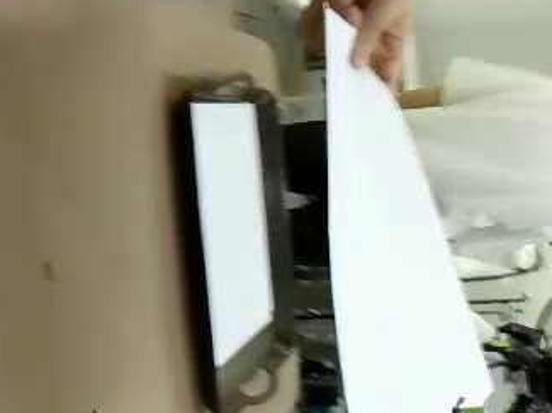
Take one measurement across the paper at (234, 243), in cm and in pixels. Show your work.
True size ≈ 30.6 cm
Opposite edges: (222, 104), (243, 346)
Size in the image = √((243 - 222)² + (346 - 104)²) = 243 px
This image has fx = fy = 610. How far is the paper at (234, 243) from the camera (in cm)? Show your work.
Distance = focal length · true size / size in the image = 610 · 30.6 / 243 = 76.8 cm
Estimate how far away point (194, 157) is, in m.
0.62
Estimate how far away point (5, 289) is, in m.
0.39
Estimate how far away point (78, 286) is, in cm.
47.4
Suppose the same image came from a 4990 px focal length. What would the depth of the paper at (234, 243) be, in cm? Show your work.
Distance = focal length · true size / size in the image = 4990 · 30.6 / 243 = 628.4 cm
